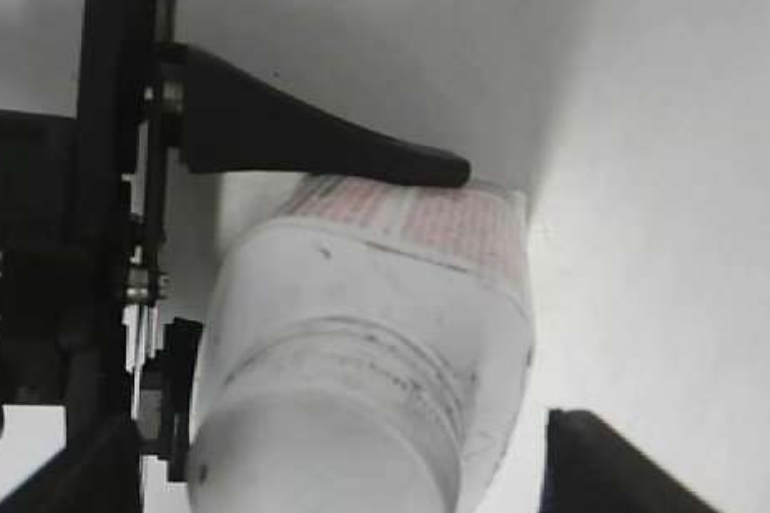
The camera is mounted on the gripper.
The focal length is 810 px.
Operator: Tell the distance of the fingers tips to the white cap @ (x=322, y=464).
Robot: Approximately 0.3 in.
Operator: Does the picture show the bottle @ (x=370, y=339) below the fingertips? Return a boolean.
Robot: False.
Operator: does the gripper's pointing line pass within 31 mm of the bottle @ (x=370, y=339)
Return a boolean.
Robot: True
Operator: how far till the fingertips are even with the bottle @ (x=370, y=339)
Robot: Roughly 0.4 in ahead of the tips.
